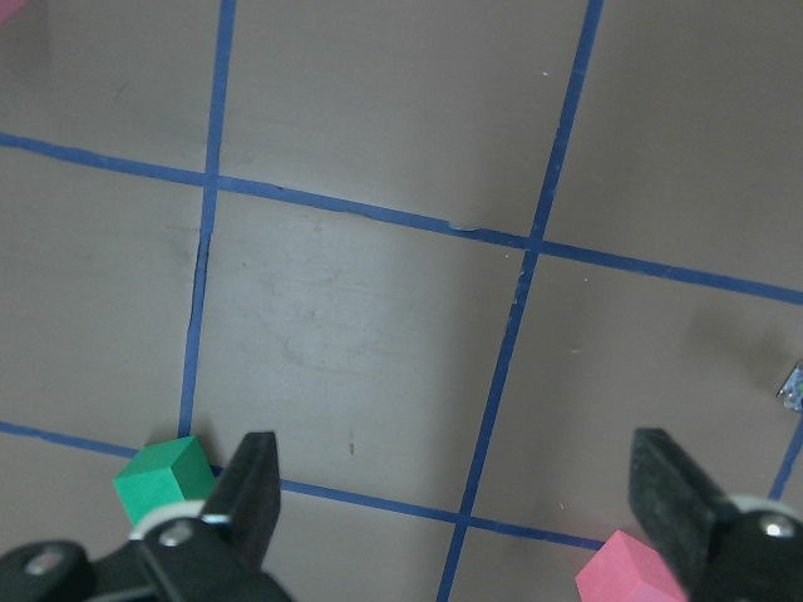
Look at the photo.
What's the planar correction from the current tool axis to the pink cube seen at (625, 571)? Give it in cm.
Right 14.7 centimeters / down 22.6 centimeters
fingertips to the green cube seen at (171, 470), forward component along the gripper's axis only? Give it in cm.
About 24.8 centimeters
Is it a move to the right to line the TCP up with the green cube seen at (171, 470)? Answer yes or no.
No
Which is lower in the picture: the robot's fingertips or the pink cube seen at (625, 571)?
The pink cube seen at (625, 571)
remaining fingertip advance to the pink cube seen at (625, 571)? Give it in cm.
About 25.2 centimeters
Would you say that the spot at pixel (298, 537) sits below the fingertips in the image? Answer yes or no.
Yes
